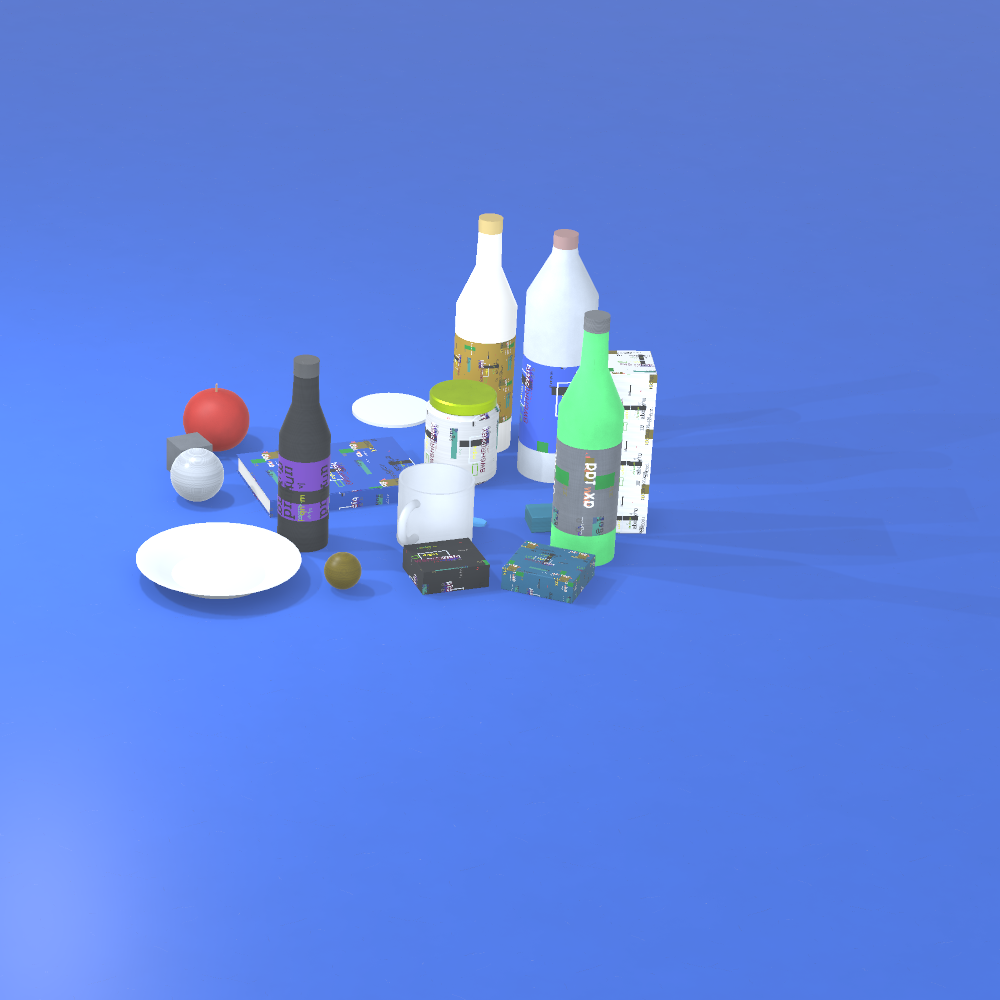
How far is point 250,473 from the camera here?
374.3 cm

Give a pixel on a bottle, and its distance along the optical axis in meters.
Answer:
(551, 351), 3.739 meters

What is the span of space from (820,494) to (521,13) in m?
2.059

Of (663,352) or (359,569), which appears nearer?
(359,569)

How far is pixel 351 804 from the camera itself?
3.099m

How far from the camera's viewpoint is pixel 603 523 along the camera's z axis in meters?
3.589

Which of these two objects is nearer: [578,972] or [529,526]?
[578,972]

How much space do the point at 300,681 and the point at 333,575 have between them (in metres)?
0.210

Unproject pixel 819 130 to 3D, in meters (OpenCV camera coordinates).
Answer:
(0.528, -0.610, 5.113)

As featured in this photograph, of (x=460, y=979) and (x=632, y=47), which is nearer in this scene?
(x=460, y=979)

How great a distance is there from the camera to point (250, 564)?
11.687 ft

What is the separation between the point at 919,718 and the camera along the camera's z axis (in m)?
3.315

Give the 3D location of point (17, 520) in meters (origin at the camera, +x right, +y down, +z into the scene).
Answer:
(-0.568, 0.024, 3.647)

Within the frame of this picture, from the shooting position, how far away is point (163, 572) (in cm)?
352.5

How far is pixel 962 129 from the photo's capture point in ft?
16.907

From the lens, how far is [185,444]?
3.763 m

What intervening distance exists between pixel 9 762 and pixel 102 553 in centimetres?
48.5

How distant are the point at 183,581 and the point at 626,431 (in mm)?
550

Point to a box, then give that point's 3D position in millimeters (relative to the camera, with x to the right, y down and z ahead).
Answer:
(446,566), at (-61, 76, 3524)
